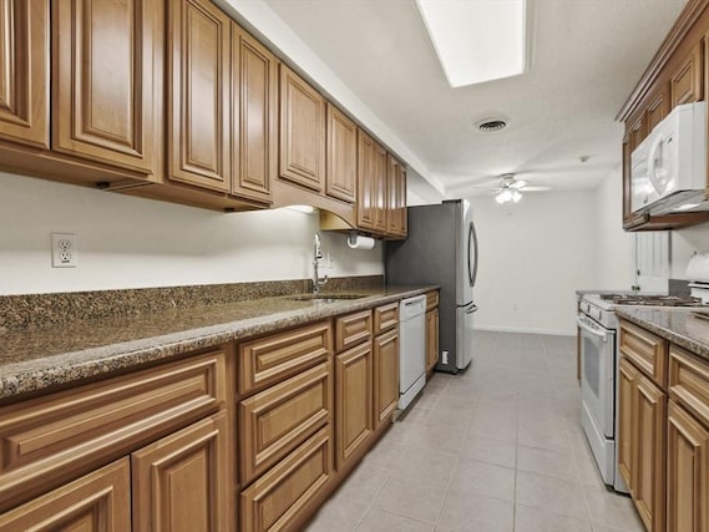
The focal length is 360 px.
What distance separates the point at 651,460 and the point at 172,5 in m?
2.39

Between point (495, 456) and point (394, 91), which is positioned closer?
point (495, 456)

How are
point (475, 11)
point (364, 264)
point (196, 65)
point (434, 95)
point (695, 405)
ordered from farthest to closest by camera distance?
1. point (364, 264)
2. point (434, 95)
3. point (475, 11)
4. point (196, 65)
5. point (695, 405)

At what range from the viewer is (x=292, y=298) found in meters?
2.21

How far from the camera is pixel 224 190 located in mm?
1514

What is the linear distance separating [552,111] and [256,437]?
9.79 feet

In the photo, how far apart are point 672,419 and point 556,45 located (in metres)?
1.88

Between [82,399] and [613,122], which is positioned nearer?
[82,399]

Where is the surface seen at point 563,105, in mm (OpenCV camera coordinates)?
(1555, -1193, 2635)

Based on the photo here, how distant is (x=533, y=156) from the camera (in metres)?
3.83

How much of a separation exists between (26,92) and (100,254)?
0.61 meters

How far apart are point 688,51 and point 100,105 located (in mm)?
2484

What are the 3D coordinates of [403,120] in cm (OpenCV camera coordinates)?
(41, -121, 297)

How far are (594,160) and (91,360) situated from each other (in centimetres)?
471

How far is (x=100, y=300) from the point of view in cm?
134

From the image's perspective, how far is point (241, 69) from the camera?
159 centimetres

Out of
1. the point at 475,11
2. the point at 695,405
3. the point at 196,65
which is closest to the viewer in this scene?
the point at 695,405

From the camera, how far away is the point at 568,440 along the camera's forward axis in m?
2.24

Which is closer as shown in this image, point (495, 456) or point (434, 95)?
point (495, 456)

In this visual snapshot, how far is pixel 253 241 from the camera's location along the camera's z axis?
6.93 feet

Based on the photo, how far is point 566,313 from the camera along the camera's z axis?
18.2 feet

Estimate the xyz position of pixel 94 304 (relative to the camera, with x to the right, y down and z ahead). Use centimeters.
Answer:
(-94, 14, 132)

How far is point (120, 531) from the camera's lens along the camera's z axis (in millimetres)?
825
